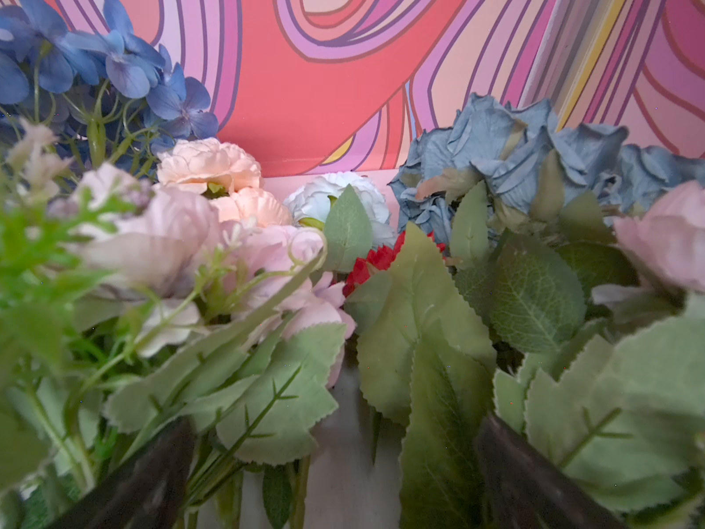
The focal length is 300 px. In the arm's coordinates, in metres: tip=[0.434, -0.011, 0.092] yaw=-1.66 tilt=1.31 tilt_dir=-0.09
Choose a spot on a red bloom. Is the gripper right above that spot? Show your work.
Red bloom: pixel (365, 265)
Spot straight below the gripper: (335, 500)
Error right in the picture ≈ 0.018 m
Error up in the picture ≈ 0.078 m
Picture right, in the arm's axes = (cos(yaw), sin(yaw)) = (cos(-1.66), sin(-1.66)) = (-0.089, -0.996)
Picture up, in the arm's axes = (-sin(yaw), cos(yaw)) = (0.996, -0.089)
Move = error right * picture right + error up * picture up = 0.018 * (-0.089, -0.996) + 0.078 * (0.996, -0.089) = (0.076, -0.025) m
Goal = tip + move = (0.434, -0.011) + (0.076, -0.025) = (0.510, -0.036) m
Distance to move = sqrt(0.076^2 + (-0.025)^2) = 0.080 m
Lined up (within 0.02 m)? 0.080 >= 0.02, so no
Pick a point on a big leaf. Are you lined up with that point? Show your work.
Big leaf: pixel (426, 302)
Spot straight below the gripper: (335, 500)
Error right in the picture ≈ 0.047 m
Error up in the picture ≈ 0.059 m
Picture right, in the arm's axes = (cos(yaw), sin(yaw)) = (cos(-1.66), sin(-1.66)) = (-0.089, -0.996)
Picture up, in the arm's axes = (-sin(yaw), cos(yaw)) = (0.996, -0.089)
Move = error right * picture right + error up * picture up = 0.047 * (-0.089, -0.996) + 0.059 * (0.996, -0.089) = (0.055, -0.052) m
Goal = tip + move = (0.434, -0.011) + (0.055, -0.052) = (0.489, -0.063) m
Distance to move = sqrt(0.055^2 + (-0.052)^2) = 0.076 m
Lined up (within 0.02 m)? 0.076 >= 0.02, so no
